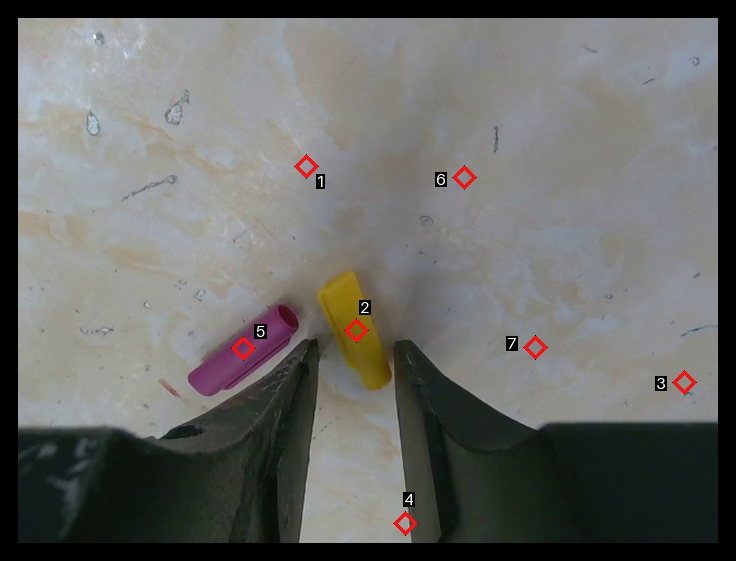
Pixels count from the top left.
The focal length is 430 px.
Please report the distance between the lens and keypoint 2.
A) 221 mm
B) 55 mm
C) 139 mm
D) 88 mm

C

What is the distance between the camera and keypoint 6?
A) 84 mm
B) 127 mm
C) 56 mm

B

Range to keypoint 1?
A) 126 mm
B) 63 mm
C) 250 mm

A

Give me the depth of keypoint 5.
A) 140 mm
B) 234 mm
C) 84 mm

A

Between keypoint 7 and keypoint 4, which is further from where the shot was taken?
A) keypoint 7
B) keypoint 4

B

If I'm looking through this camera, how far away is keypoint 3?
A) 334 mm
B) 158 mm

B

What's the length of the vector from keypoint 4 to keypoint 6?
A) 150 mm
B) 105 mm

A

